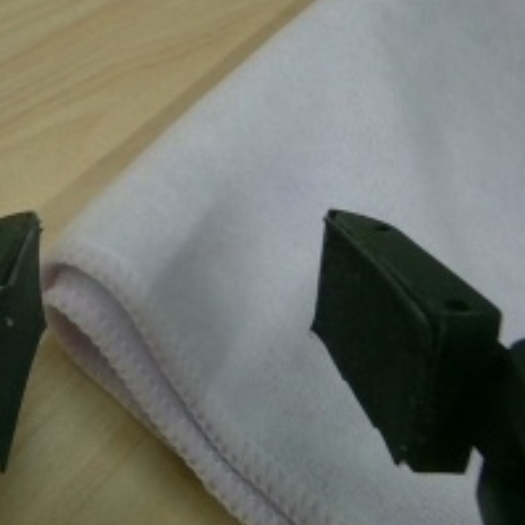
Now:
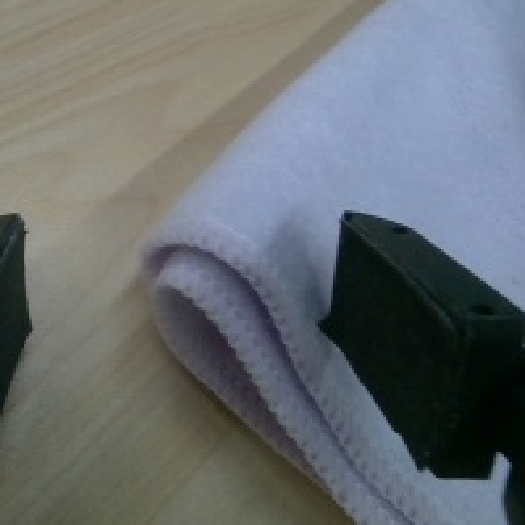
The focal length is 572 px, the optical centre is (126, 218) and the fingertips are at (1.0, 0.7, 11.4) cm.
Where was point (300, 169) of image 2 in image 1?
[177, 181]
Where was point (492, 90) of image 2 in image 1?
[384, 94]
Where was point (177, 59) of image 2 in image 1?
[98, 92]
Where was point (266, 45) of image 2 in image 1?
[186, 71]
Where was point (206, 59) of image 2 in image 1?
[126, 89]
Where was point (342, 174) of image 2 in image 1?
[225, 181]
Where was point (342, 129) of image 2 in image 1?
[228, 139]
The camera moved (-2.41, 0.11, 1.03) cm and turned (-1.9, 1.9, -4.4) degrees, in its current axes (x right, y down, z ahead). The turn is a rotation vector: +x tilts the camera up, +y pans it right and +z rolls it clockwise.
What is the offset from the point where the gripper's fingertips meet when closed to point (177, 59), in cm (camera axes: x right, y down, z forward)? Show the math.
Match in image 1: (98, 92)
Lens distortion: small
With the camera's turn undone = (98, 92) rotated by (1.9, -1.9, 4.4) degrees = (89, 69)
Disparity in x = 89 - 177 = -88 px
Pixels from centre = 89 - 126 = -37 px
Depth = (focal length · move right - pixels from centre · move ahead) / disparity = (572 · (-2.41) - (-37) · 1.03) / (-88) = (-1378.52 - (-38.11)) / (-88) = -1340.41 / (-88) = 15.2 cm
Right of the camera = (x - centre x) · depth / focal length = (177 - 126) · 15.2 / 572 = 1.4 cm
Down from the camera = (y - centre y) · depth / focal length = (59 - 218) · 15.2 / 572 = -4.2 cm
From the fingertips = (right, down, depth) - fingertips = (1.4, -4.2, 15.2) - (1.0, 0.7, 11.4) = (0.4, -4.9, 3.8) cm
If I closed now, would that point be between the fingertips? no
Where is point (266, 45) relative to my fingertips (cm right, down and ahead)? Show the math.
Match in image 1: (186, 71)
Lens distortion: small
With the camera's turn undone = (186, 71) rotated by (1.9, -1.9, 4.4) degrees = (179, 55)
Disparity in x = 179 - 266 = -87 px
Pixels from centre = 179 - 126 = 53 px
Depth = (focal length · move right - pixels from centre · move ahead) / disparity = (572 · (-2.41) - 53 · 1.03) / (-87) = (-1378.52 - 54.59) / (-87) = -1433.11 / (-87) = 16.5 cm
Right of the camera = (x - centre x) · depth / focal length = (266 - 126) · 16.5 / 572 = 4.0 cm
Down from the camera = (y - centre y) · depth / focal length = (45 - 218) · 16.5 / 572 = -5.0 cm
From the fingertips = (right, down, depth) - fingertips = (4.0, -5.0, 16.5) - (1.0, 0.7, 11.4) = (3.0, -5.7, 5.1) cm
If I closed now, would that point be between the fingertips? no
